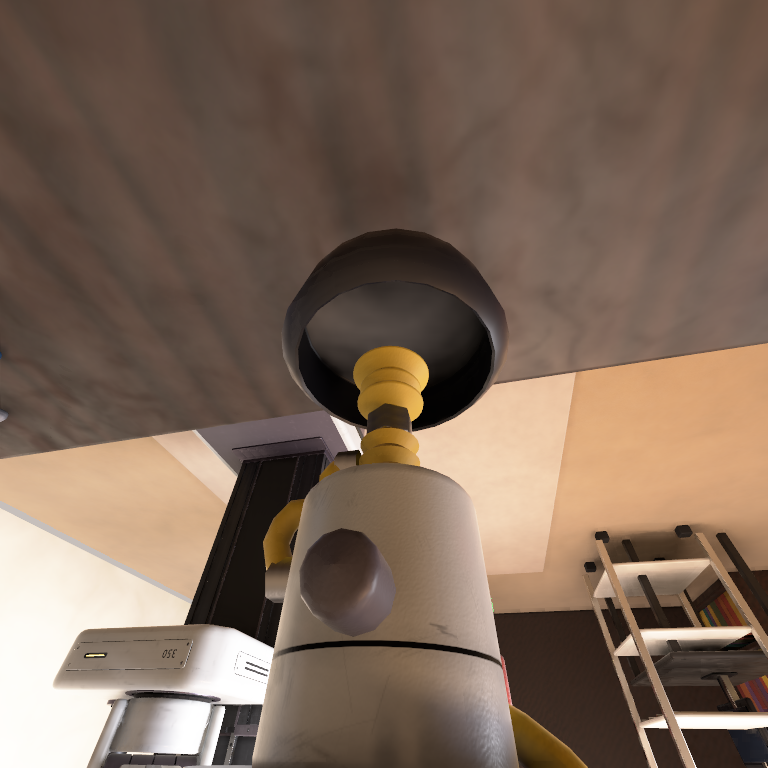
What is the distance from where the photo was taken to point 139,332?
23.2 centimetres

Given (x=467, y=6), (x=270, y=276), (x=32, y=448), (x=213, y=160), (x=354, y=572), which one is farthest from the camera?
(x=32, y=448)

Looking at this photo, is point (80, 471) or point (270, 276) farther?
point (80, 471)

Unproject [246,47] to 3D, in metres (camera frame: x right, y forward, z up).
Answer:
(-0.053, 0.138, 0.129)

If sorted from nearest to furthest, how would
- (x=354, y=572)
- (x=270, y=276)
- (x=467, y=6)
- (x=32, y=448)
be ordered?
(x=354, y=572) < (x=467, y=6) < (x=270, y=276) < (x=32, y=448)

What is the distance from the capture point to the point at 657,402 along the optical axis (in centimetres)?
134.2

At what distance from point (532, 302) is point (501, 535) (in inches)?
86.69

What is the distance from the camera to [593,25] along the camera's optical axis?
13.1 cm

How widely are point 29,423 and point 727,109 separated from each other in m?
0.484

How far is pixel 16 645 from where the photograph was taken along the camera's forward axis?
6.669 feet

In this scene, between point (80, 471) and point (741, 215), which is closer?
point (741, 215)

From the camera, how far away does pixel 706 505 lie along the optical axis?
1852 millimetres

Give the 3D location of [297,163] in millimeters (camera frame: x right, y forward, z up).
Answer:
(-39, 164, 101)

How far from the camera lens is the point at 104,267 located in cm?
20.1

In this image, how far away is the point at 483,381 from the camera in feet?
0.434

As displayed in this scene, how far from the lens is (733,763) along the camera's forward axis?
7.718 ft

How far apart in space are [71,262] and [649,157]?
0.296 meters

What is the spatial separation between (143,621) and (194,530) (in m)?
1.338

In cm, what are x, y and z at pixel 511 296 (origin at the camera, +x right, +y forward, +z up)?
(7.4, 20.8, 5.1)

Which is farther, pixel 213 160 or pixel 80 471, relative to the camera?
pixel 80 471

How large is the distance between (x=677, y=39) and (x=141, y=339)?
0.996ft

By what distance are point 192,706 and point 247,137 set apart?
0.839 m

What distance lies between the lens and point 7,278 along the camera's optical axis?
0.681ft
